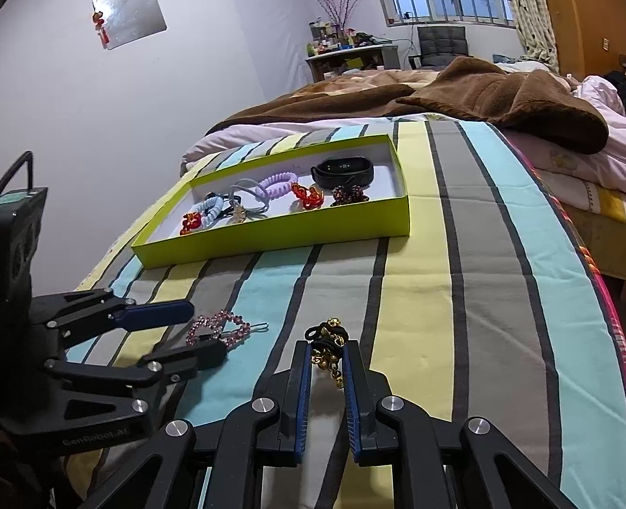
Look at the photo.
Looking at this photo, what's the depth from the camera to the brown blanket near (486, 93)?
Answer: 48.6 cm
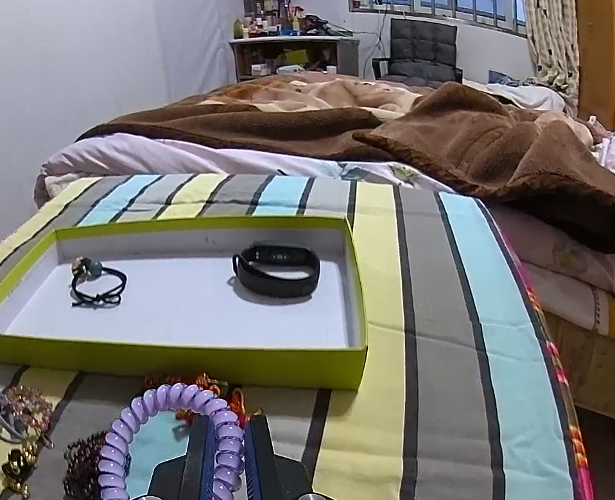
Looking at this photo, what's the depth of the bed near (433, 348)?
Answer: 24.6 cm
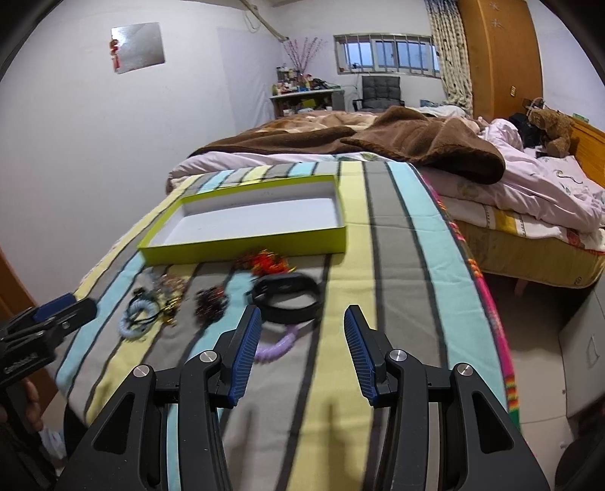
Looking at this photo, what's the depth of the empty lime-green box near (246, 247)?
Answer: 25.0 cm
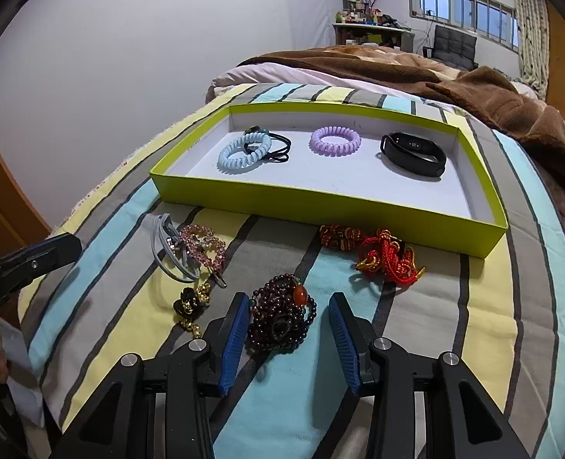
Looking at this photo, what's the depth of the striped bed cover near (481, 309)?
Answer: 10.0 cm
